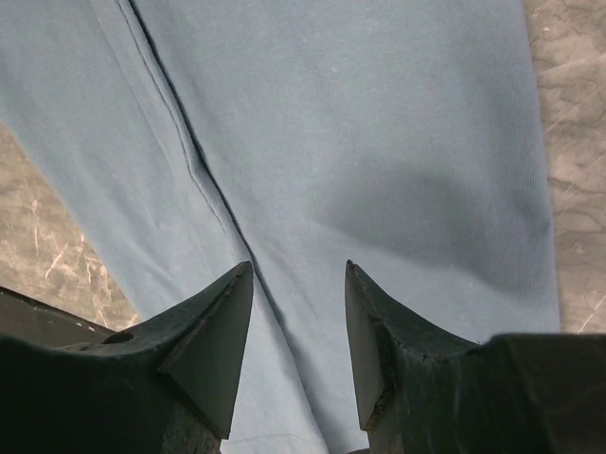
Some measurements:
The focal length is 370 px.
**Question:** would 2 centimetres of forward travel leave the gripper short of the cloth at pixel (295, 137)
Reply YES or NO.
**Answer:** YES

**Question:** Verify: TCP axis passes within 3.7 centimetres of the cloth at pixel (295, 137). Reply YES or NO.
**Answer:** YES

